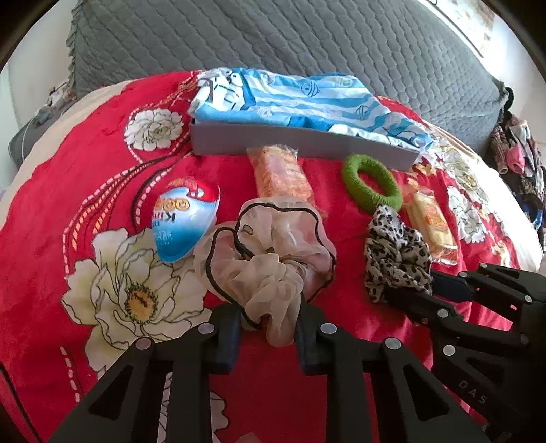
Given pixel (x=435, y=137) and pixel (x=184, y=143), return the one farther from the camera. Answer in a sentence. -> Pixel (x=435, y=137) is further.
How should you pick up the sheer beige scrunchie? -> Gently pinch a fold, without snagging it.
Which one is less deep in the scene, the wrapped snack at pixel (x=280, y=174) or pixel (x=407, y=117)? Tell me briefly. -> Going with the wrapped snack at pixel (x=280, y=174).
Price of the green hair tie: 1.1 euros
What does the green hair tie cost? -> 1.1 euros
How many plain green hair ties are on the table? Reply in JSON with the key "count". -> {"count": 1}
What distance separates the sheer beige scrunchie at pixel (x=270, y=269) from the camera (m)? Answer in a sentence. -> The sheer beige scrunchie at pixel (x=270, y=269) sits about 0.102 m away.
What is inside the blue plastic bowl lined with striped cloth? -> It's not a bowl; it's a grey box.
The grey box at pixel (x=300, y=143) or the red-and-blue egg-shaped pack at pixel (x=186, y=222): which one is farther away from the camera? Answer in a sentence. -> That would be the grey box.
